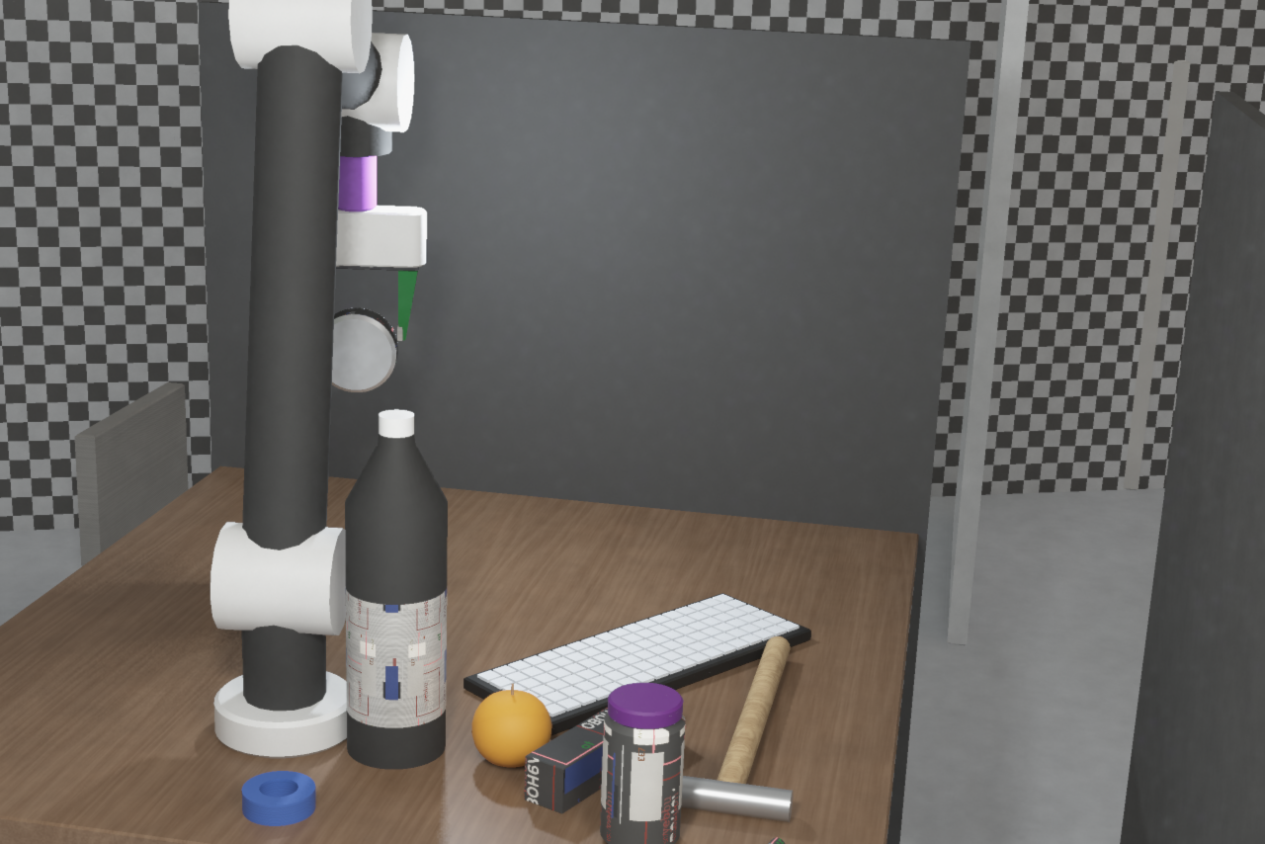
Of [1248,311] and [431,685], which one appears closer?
[431,685]

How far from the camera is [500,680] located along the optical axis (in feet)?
5.638

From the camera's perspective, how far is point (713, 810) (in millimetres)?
1514

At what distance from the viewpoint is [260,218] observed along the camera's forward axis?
61.08 inches

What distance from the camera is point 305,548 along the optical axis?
5.129ft

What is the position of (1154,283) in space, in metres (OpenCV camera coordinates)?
(1.234, -0.328, 4.241)

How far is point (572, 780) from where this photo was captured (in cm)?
151.0

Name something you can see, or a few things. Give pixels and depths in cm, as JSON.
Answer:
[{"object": "bottle", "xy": [395, 604], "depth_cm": 152.9}]

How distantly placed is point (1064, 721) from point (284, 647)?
1891 millimetres

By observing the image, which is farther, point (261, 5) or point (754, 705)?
point (754, 705)

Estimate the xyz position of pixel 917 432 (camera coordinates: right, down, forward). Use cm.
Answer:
(34.7, 1.3, 218.2)

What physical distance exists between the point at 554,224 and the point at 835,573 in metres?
0.545

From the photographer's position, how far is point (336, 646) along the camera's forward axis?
182.2cm

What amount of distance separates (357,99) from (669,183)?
1.722ft

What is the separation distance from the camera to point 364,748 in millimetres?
1574

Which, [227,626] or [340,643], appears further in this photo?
[340,643]

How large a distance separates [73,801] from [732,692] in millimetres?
621

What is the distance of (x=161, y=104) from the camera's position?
3646 millimetres
